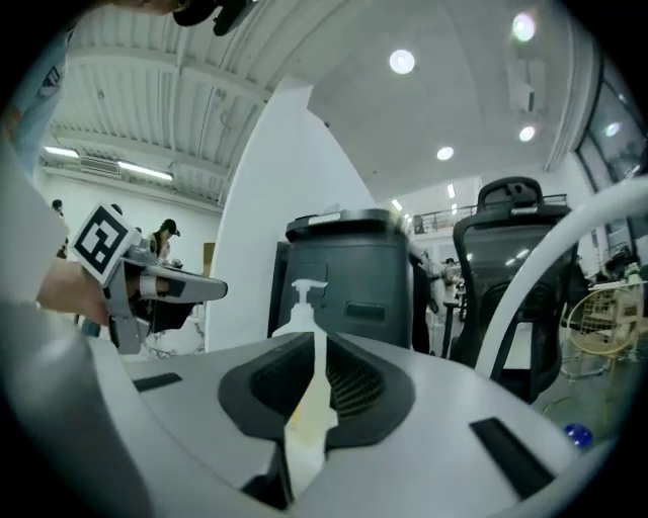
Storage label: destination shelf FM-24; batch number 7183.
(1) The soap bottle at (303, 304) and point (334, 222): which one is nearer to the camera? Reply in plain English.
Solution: Looking at the soap bottle at (303, 304) and point (334, 222), what sits nearer the lens is the soap bottle at (303, 304).
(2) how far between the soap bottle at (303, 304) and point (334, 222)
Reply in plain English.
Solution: The soap bottle at (303, 304) and point (334, 222) are 32.6 cm apart.
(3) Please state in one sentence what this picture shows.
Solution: The picture is a fisheye view, apparently from a gripper, of a white pump-topped object in front of a dark bin, with an office chair and people in a large indoor space.
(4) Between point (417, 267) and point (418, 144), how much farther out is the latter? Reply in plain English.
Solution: Seen from the camera, point (418, 144) lies further off than point (417, 267) by about 283.4 cm.
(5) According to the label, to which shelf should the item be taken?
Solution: The item should be taken to shelf FM-24.
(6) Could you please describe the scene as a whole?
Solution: The view shows the interior of a spacious, brightly lit room seen through a wide-angle lens, with pale gripper parts in the foreground. A white object with a pump top stands in the centre before a dark bin and a white partition, and a black office chair is to the right. On the left, a person wearing a dark cap is visible in the background beneath a ribbed white ceiling.
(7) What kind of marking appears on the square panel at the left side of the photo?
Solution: The panel bears a black-and-white, blocky fiducial-style marker.
